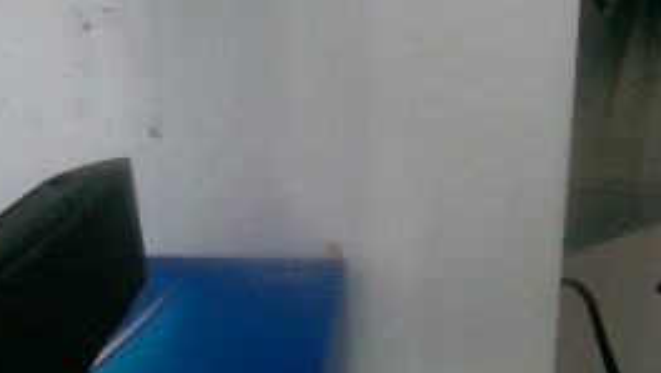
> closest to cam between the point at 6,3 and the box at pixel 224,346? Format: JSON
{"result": "box at pixel 224,346"}
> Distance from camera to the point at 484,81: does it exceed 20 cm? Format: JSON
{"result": true}
